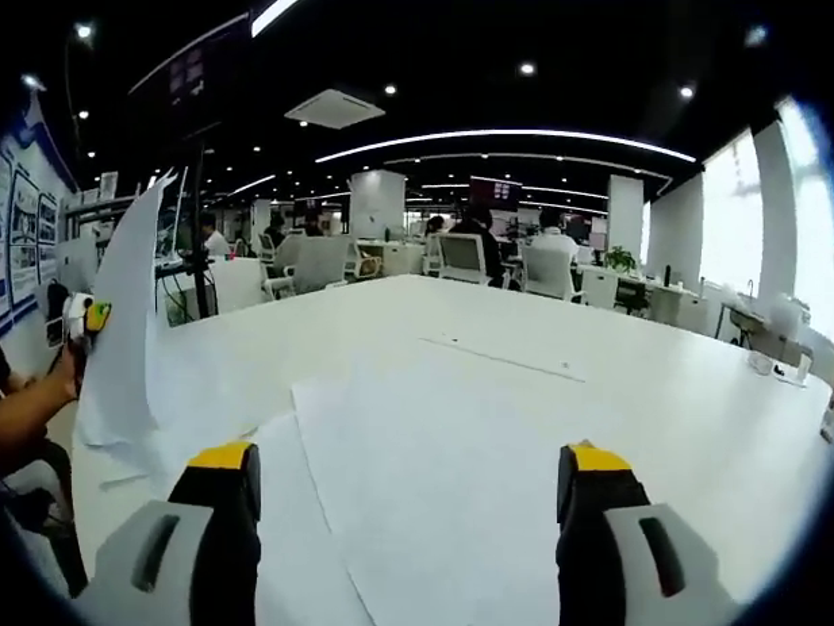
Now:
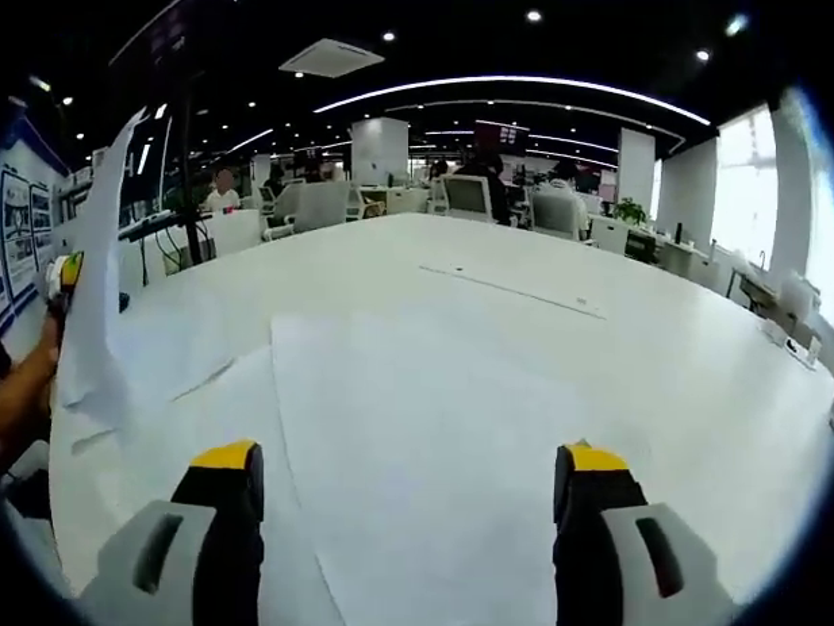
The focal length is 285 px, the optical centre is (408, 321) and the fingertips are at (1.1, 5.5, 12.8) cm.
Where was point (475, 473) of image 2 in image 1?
[476, 512]
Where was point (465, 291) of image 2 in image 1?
[461, 362]
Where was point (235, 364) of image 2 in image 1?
[262, 426]
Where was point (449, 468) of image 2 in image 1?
[454, 509]
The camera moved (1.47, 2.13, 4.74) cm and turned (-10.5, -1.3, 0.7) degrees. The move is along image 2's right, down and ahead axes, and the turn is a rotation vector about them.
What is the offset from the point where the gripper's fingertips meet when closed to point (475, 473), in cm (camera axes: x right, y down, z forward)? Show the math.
In image 1: (476, 512)
Lens distortion: too large to triangulate
Depth ≈ 14.0 cm
Right of the camera ≈ 3.7 cm
Down from the camera ≈ 8.5 cm
Offset = (right, down, depth) - fingertips = (3.7, 8.5, 14.0) - (1.1, 5.5, 12.8) = (2.6, 3.0, 1.2) cm
Between the fingers? no
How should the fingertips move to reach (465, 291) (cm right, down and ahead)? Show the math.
In image 1: (461, 362)
Lens distortion: small
With the camera's turn undone = (461, 362) rotated by (10.5, 1.3, -0.7) degrees = (467, 309)
Parallax in y = 309 - 291 = 18 px
Pixels from centre = 309 - 321 = -12 px
Depth = (focal length × move down - pixels from centre × move ahead) / parallax = (285 × 2.13 - (-12) × 4.74) / 18 = (607.05 - (-56.88)) / 18 = 663.93 / 18 = 36.9 cm
Right of the camera ≈ 7.5 cm
Down from the camera ≈ -4.0 cm
Offset = (right, down, depth) - fingertips = (7.5, -4.0, 36.9) - (1.1, 5.5, 12.8) = (6.4, -9.5, 24.1) cm
Between the fingers? no
